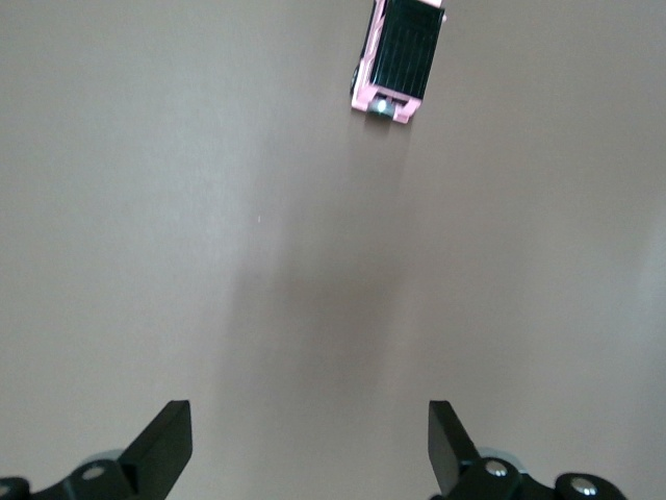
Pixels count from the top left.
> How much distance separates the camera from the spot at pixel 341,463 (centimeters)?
It's about 35.0 centimeters away.
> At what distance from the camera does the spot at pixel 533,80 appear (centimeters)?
Maybe 34.7 centimeters.
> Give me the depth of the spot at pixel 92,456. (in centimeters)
31.2 centimeters.
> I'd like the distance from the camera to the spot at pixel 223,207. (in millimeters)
Looks like 312 millimeters.
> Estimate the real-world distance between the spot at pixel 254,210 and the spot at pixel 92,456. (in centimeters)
Close to 23.0 centimeters.
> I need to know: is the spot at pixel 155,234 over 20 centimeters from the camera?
Yes
